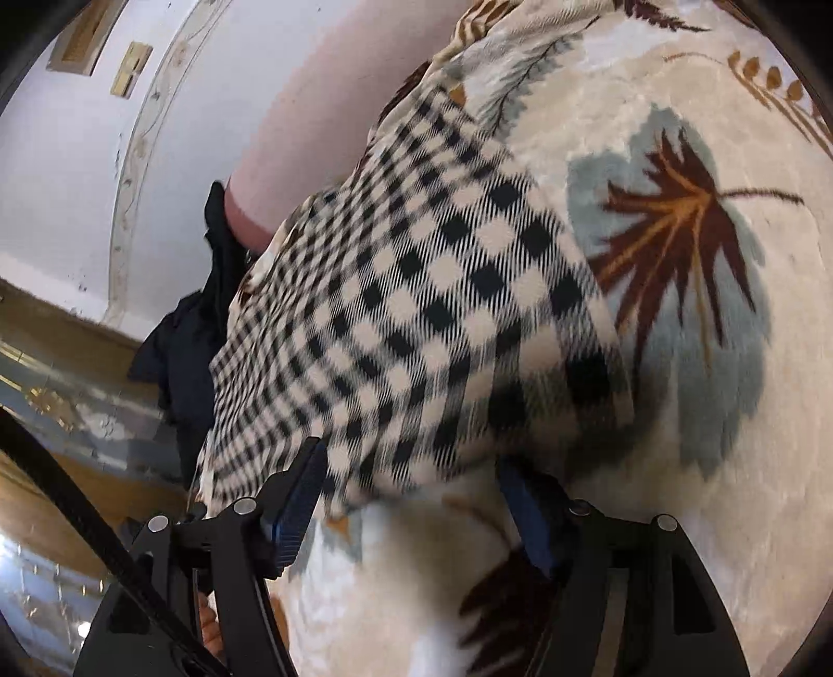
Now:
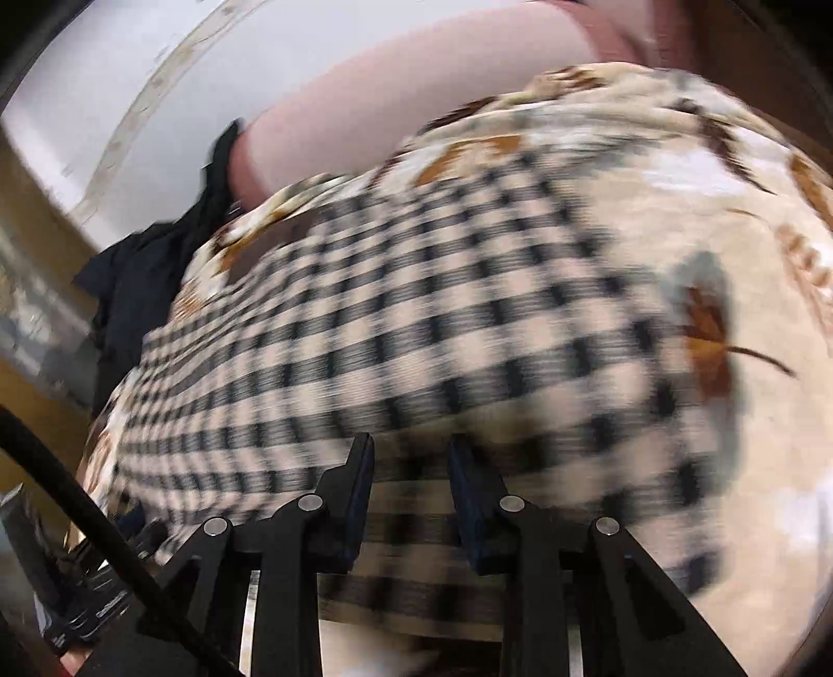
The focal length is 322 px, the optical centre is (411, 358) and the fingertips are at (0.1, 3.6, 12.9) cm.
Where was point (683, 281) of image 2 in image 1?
[640, 151]
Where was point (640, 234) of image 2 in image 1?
[587, 122]
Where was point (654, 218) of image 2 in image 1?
[596, 102]
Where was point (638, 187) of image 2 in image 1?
[573, 81]
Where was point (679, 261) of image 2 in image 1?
[632, 132]
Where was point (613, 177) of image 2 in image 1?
[548, 84]
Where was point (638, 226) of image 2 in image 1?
[582, 116]
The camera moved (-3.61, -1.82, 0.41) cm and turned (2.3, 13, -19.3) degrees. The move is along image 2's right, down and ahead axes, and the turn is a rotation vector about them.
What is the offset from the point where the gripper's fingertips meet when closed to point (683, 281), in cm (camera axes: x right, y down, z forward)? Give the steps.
Match in image 1: (640, 151)
Lens distortion: significant, but it mostly cancels in the depth
Without the rotation = (640, 151) rotated by (-2.3, -13, 19.3) degrees = (585, 257)
Parallax in x = 585 - 683 = -98 px
Pixels from centre = 585 - 411 = 174 px
Depth = (focal length · move right - pixels from centre · move ahead) / parallax = (322 · (-3.61) - 174 · 0.41) / (-98) = (-1162.42 - 71.34) / (-98) = -1233.76 / (-98) = 12.6 cm
Right of the camera ≈ 15.0 cm
Down from the camera ≈ -4.3 cm
Offset = (right, down, depth) - fingertips = (15.0, -4.3, 12.6) - (0.1, 3.6, 12.9) = (14.9, -7.9, -0.3) cm
If I closed now, would that point be between the fingertips? no
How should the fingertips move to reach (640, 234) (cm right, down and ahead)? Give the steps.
Match in image 1: (587, 122)
Lens distortion: too large to triangulate
Depth ≈ 16.3 cm
Right of the camera ≈ 15.3 cm
Down from the camera ≈ -8.3 cm
Offset = (right, down, depth) - fingertips = (15.3, -8.3, 16.3) - (0.1, 3.6, 12.9) = (15.2, -11.9, 3.4) cm
If I closed now, would that point be between the fingertips? no
